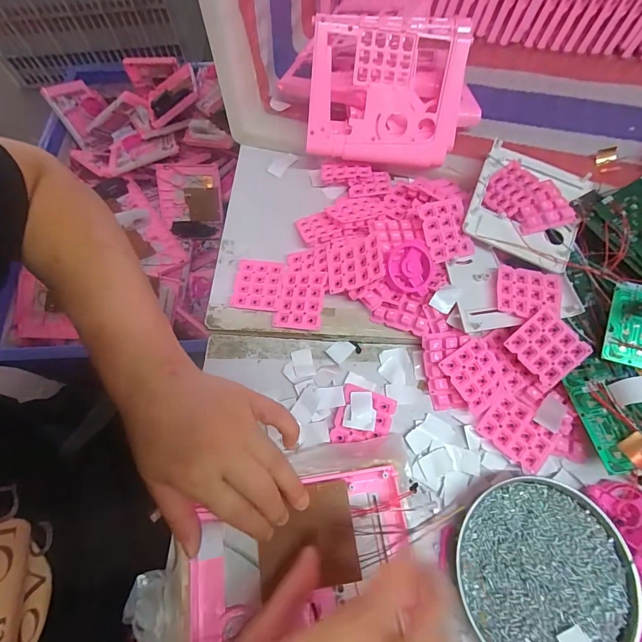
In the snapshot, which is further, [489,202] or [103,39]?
[103,39]

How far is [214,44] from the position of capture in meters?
0.406

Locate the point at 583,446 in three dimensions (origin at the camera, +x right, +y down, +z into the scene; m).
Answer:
(0.239, 0.114, 0.329)

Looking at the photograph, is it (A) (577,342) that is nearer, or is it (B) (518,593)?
(B) (518,593)

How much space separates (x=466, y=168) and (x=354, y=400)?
0.312 m

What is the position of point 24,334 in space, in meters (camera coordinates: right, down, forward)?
(-0.596, 0.027, 0.724)

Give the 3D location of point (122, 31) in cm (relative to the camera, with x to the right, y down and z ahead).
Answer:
(-78.4, -114.2, 142.3)

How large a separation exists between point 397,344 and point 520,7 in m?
0.523

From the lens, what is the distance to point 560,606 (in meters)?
0.276

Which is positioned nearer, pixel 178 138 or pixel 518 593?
pixel 518 593

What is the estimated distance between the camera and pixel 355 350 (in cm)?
37.4

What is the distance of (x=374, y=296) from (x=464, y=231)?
111mm

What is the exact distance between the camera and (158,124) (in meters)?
0.856

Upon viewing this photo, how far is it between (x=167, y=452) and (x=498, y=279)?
12.71 inches

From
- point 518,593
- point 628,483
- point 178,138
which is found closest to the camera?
point 518,593

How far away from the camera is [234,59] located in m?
0.424

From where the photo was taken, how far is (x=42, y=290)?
73.9cm

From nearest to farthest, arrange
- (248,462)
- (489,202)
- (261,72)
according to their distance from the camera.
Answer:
(248,462) → (489,202) → (261,72)

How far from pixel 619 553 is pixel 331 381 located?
10.54 inches

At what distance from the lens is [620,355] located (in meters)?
0.322

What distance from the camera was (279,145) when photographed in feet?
1.572

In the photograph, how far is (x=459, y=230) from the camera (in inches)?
14.27

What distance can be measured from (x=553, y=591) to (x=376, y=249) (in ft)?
1.031
